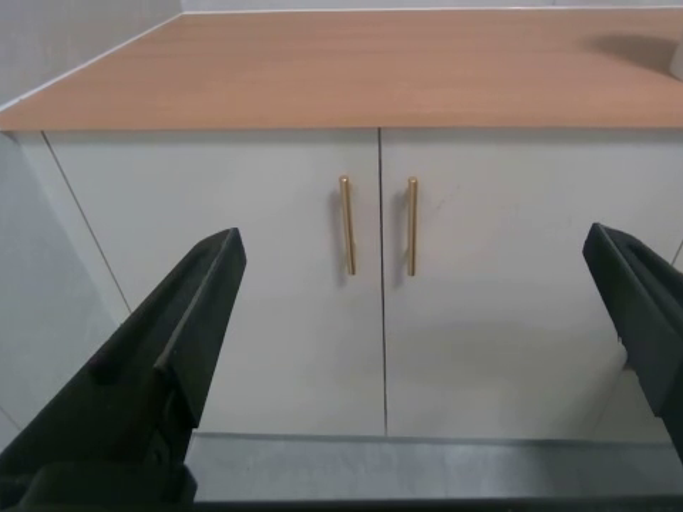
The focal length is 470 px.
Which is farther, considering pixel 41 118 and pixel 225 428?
pixel 225 428

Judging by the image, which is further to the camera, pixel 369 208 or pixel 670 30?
pixel 670 30

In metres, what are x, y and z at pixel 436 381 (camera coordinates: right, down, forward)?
(0.165, 0.219, 0.804)

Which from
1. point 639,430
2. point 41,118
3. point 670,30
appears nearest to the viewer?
point 41,118

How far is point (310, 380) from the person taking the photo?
827mm

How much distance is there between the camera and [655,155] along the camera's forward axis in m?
0.50

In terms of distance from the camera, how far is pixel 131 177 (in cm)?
58.8

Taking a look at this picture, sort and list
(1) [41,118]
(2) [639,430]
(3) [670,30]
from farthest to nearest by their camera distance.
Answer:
(2) [639,430] > (3) [670,30] > (1) [41,118]

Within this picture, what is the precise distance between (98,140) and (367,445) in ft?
2.58

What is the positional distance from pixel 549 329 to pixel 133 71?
2.312 feet

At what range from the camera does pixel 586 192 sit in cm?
53.7

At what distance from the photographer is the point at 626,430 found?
2.756ft

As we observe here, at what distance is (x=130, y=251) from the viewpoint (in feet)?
2.19

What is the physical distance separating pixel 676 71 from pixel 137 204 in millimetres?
690

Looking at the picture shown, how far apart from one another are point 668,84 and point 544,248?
0.793 ft

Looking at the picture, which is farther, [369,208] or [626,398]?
[626,398]

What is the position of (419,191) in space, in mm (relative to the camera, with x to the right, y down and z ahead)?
(94, -78, 560)

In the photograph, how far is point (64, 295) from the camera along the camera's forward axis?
26.07 inches

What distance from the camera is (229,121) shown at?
20.37 inches

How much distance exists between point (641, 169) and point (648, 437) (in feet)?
2.01

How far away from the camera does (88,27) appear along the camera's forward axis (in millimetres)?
702

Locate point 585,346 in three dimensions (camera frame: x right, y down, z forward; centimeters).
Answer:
(38.6, 14.3, 70.8)

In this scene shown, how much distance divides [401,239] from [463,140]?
0.513 feet
